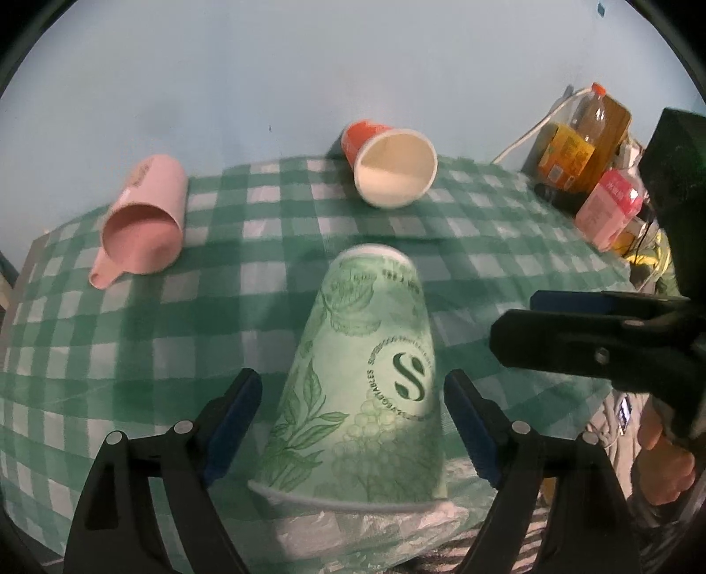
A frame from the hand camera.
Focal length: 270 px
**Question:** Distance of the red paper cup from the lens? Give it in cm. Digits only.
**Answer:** 28.8

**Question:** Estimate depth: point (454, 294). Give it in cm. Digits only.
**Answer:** 22.0

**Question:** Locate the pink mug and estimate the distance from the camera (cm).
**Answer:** (146, 220), 20.2 cm

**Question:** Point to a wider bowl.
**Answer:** not in this picture

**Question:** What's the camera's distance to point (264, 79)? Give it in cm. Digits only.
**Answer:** 20.9

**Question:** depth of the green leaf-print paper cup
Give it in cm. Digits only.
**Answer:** 9.5

